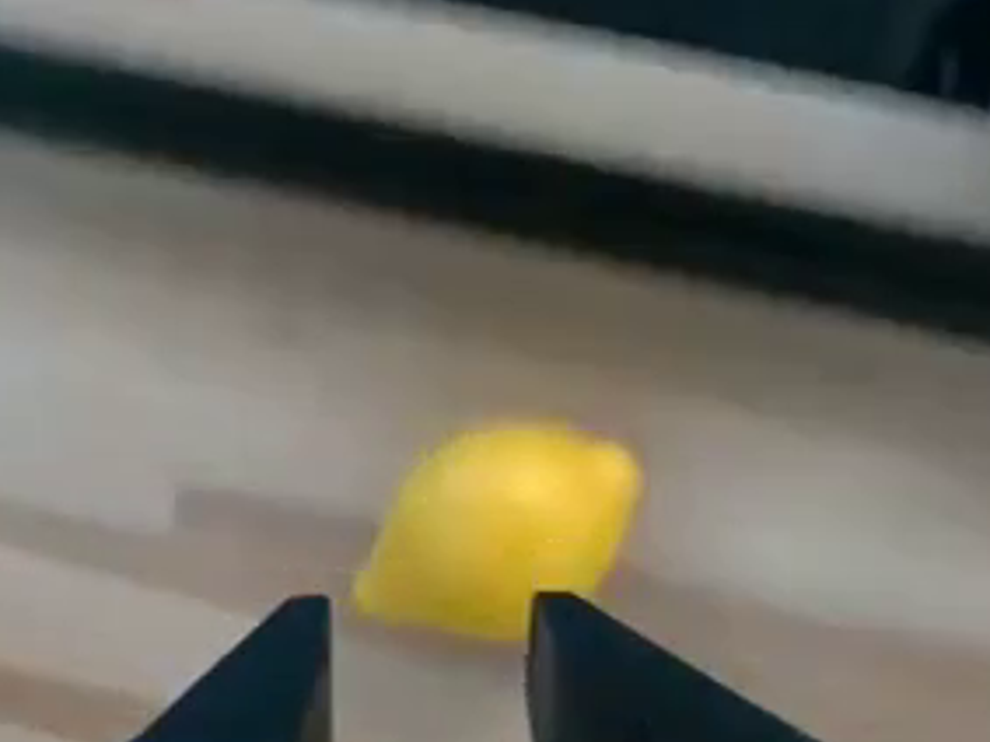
Prompt: Estimate the yellow lemon at (512,509)'s real width, not how big it looks in the image. Answer in cm.
Response: 4.5 cm

Prompt: What depth would a depth sensor at the camera report for the yellow lemon at (512,509)? Answer in cm.
Response: 22.5 cm

